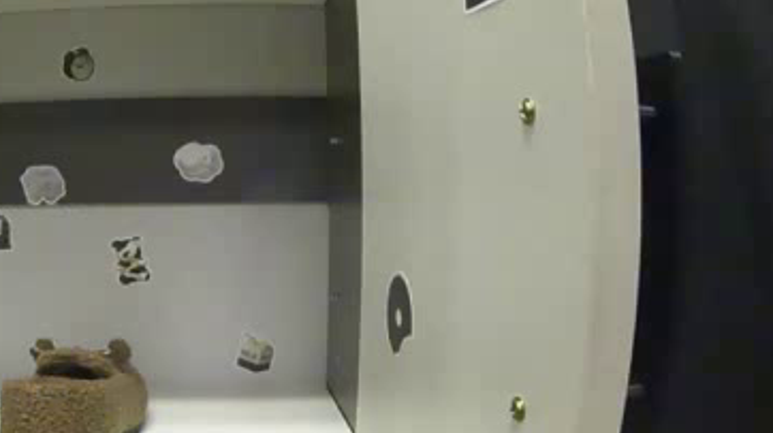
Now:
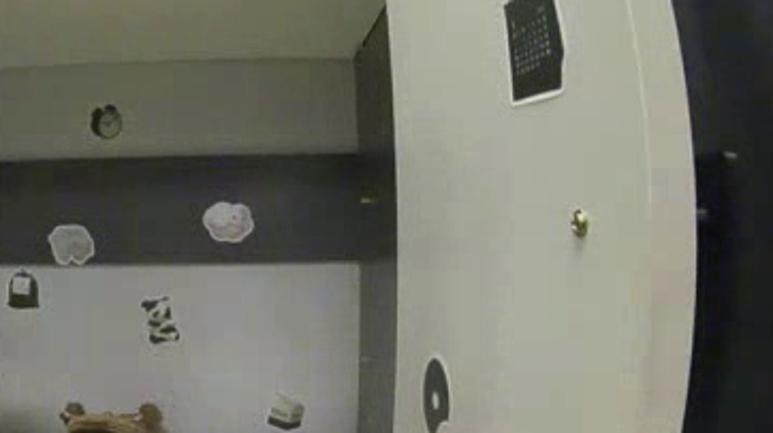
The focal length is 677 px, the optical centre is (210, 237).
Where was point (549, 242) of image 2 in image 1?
[501, 140]
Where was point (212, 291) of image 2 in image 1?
[182, 231]
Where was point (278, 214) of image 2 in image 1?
[248, 154]
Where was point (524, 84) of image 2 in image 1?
out of view
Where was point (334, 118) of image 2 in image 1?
[304, 62]
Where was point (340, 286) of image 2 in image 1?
[309, 227]
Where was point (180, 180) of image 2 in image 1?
[151, 121]
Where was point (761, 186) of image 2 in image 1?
[730, 145]
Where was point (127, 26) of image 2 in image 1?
out of view
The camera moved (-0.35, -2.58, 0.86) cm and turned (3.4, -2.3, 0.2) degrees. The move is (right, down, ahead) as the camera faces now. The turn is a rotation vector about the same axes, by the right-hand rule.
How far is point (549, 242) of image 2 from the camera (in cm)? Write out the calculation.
Match in image 1: (501, 140)
Lens distortion: too large to triangulate
Estimated depth ~ 19.5 cm
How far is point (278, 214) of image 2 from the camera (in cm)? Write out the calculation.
Match in image 1: (248, 154)
Lens distortion: too large to triangulate
Estimated depth ~ 68.4 cm
